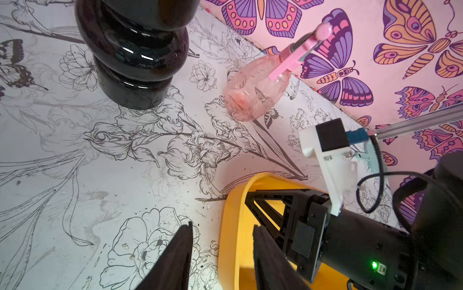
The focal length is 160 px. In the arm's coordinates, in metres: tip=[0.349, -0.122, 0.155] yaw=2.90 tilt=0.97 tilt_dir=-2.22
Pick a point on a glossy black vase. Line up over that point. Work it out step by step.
Glossy black vase: at (135, 57)
Going straight down, the gripper lands at: (168, 224)
Gap right in the picture ≈ -0.069 m
Gap up in the picture ≈ 0.137 m
Picture right, in the arm's axes = (cos(yaw), sin(yaw)) = (cos(2.90), sin(2.90)) = (-0.971, 0.239)
Picture up, in the arm's axes = (-sin(yaw), cos(yaw)) = (-0.239, -0.971)
Move = gap right × picture right + gap up × picture up = -0.069 × (-0.971, 0.239) + 0.137 × (-0.239, -0.971) = (0.034, -0.150) m
New position = tip + move = (0.349, -0.122) + (0.034, -0.150) = (0.383, -0.272) m
Length of the move = √(0.034² + (-0.150)²) = 0.154 m
Lined up to begin with (within 0.02 m)? 0.154 ≥ 0.02, so no
